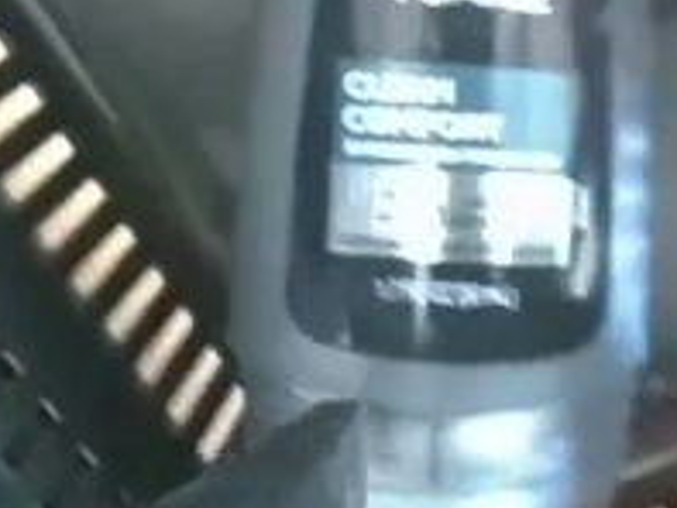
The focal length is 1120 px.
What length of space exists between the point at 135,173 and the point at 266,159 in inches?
1.64

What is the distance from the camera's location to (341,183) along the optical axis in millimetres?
111

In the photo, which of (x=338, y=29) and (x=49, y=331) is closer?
(x=338, y=29)

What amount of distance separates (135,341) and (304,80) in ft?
0.17

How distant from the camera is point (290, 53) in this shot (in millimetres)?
112

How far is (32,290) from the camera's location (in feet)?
0.45

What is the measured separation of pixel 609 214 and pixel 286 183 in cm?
3.3

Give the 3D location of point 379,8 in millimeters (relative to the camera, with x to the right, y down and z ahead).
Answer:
(4, -23, 107)

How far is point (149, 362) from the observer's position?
151 mm

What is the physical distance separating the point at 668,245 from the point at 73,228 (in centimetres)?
7.7

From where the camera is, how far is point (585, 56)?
0.11 m

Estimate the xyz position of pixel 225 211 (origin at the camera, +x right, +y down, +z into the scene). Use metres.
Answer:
(-0.015, -0.006, 0.156)

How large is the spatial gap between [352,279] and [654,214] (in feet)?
0.17

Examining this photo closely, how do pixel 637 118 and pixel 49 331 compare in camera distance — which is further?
pixel 49 331

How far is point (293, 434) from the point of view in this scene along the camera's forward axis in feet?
0.32

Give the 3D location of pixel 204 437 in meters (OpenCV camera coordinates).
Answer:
(-0.017, 0.025, 0.154)

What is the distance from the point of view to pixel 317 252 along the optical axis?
0.11 m

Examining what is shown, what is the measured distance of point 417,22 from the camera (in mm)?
106

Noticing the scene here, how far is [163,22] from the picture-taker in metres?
0.14
